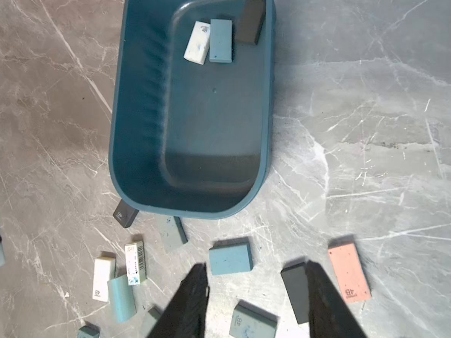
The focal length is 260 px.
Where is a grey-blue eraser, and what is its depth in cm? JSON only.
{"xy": [220, 35], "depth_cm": 29.4}
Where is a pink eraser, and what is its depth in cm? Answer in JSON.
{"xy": [343, 255], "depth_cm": 23.5}
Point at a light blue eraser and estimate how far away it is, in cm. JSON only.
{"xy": [118, 288], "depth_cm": 29.8}
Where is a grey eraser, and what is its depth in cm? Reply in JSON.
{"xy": [292, 274], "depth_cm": 24.7}
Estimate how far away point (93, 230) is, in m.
0.336
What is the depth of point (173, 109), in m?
0.315
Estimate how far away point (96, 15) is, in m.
0.378
